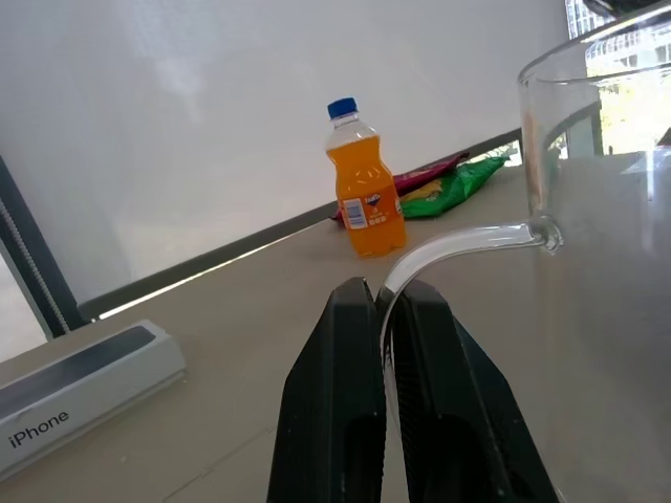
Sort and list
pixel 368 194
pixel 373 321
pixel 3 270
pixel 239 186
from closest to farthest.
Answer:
pixel 373 321
pixel 368 194
pixel 3 270
pixel 239 186

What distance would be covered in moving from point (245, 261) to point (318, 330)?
50.6cm

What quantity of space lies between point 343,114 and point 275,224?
0.406 metres

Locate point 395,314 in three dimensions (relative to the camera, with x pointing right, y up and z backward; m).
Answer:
(0.012, -0.012, -0.082)

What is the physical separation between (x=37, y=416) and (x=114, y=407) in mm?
41

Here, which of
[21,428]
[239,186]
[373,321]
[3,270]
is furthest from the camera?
[239,186]

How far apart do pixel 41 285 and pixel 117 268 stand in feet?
0.346

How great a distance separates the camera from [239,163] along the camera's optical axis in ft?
2.479

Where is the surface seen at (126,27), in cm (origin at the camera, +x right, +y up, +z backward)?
(-33.3, 36.2, -64.6)

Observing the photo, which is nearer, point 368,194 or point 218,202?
point 368,194

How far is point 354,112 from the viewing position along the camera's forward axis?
16.50 inches

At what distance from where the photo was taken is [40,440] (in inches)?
9.55

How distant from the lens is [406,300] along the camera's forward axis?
0.257ft

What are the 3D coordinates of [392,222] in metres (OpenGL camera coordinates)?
(0.057, 0.035, -0.431)

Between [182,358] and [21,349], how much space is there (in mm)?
485

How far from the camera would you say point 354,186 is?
42.0cm

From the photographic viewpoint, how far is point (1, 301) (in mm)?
606

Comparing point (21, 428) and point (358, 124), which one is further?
point (358, 124)

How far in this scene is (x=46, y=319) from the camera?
0.626 metres

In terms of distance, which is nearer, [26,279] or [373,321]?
[373,321]

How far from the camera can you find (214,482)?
0.603 ft

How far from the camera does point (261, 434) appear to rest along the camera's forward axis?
207 millimetres
